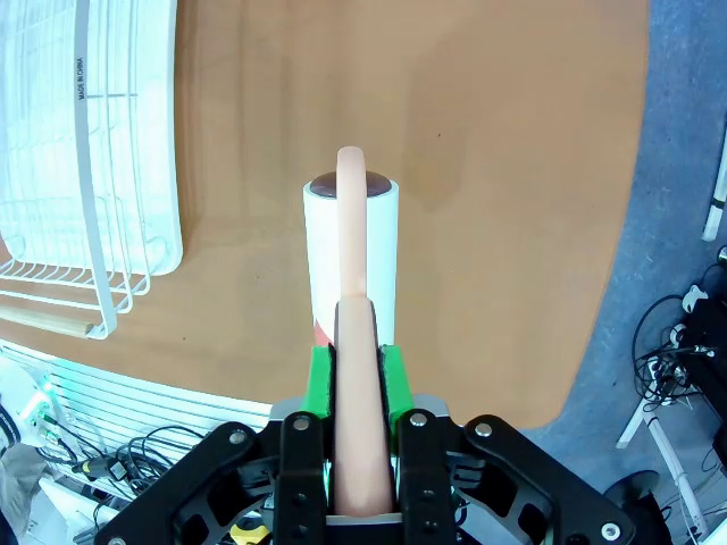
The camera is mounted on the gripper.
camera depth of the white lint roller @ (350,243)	170 mm
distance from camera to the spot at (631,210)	989 mm
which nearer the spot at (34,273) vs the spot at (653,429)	the spot at (34,273)
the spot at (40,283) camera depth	446 mm
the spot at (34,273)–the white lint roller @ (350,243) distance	522 mm
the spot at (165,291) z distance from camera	422 mm
